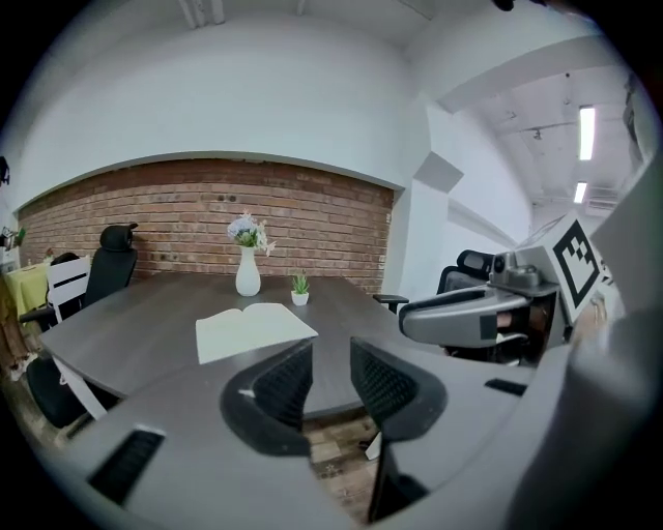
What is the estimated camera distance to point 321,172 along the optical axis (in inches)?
35.75

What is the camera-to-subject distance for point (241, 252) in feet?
1.94

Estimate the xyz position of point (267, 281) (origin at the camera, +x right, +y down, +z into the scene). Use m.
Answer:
(-0.358, 0.091, 0.829)

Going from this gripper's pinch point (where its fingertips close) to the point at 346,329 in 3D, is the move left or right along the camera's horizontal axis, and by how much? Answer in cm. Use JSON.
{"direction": "right", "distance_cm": 3.6}

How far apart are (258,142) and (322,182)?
0.44 m

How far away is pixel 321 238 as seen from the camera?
994mm

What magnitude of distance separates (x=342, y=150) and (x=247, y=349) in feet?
3.36

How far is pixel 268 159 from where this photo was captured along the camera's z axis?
0.74 meters

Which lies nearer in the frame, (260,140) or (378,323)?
(378,323)

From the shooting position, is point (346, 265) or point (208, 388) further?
point (346, 265)

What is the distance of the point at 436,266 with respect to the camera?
3.638 ft

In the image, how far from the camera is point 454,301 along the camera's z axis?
117 millimetres

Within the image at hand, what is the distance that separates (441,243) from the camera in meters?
1.08

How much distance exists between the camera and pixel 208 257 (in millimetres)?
789

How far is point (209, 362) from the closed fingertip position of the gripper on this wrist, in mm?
327

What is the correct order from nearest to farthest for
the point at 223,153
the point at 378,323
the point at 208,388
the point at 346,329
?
1. the point at 208,388
2. the point at 346,329
3. the point at 378,323
4. the point at 223,153

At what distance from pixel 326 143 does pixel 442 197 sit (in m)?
0.94

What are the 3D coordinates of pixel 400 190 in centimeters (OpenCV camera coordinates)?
(49.2, -53.5, 101.8)

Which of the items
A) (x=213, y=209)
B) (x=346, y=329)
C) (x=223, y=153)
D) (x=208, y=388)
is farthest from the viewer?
(x=213, y=209)

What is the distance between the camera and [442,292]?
0.97 m

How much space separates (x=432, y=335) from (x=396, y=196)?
3.857 ft

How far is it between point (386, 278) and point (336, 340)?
0.87 metres

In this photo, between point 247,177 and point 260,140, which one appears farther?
point 247,177

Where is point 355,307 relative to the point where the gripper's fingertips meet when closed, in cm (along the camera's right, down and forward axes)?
(8.8, 12.4, 51.4)

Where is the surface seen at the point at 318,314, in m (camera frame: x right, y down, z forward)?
(-0.049, 0.177, 0.542)

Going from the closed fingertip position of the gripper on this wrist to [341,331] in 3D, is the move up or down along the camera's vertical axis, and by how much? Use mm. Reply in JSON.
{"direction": "down", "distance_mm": 149}

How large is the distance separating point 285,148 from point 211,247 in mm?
700
